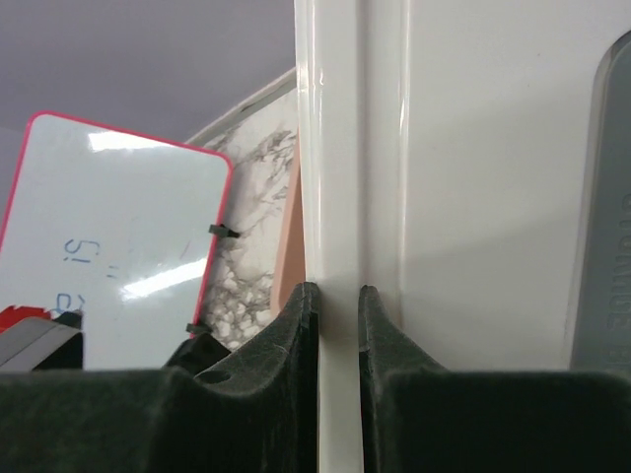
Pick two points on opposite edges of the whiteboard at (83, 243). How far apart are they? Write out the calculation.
True span ≈ 29.7 cm
Endpoints: (3, 224), (206, 274)
Apparent span = √((206 − 3)² + (274 − 224)²) = 209 px
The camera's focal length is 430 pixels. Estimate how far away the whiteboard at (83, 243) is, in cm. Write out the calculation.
Depth = focal length × true span ÷ apparent span = 430 × 29.7 ÷ 209 = 61.1 cm
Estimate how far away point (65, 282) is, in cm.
62.1
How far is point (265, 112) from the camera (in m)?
0.681
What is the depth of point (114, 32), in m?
0.577
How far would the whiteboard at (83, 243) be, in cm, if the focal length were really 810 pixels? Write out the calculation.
Depth = focal length × true span ÷ apparent span = 810 × 29.7 ÷ 209 = 115.1 cm
